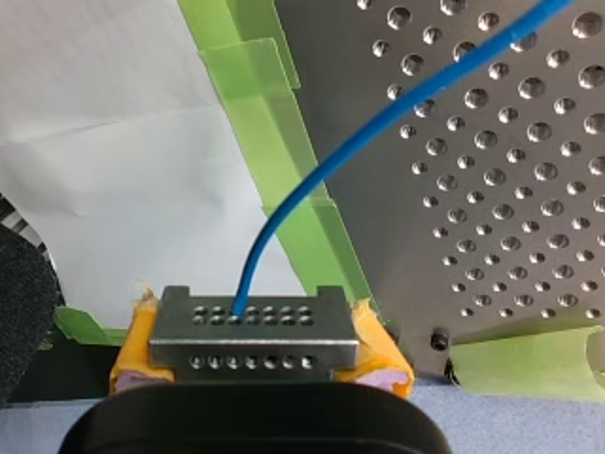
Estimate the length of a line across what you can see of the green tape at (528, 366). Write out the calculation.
Physical span ≈ 7.3 cm
Edge pixels: (454, 365), (588, 365)
Apparent span = 588 - 454 = 134 px
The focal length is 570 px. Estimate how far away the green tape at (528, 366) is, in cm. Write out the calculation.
Depth = focal length × physical span / apparent span = 570 × 7.3 / 134 = 31.1 cm
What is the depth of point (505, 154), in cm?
24.1
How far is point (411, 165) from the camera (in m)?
0.263
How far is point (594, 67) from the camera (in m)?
0.205
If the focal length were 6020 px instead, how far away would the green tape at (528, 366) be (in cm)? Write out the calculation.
Depth = focal length × physical span / apparent span = 6020 × 7.3 / 134 = 328.0 cm
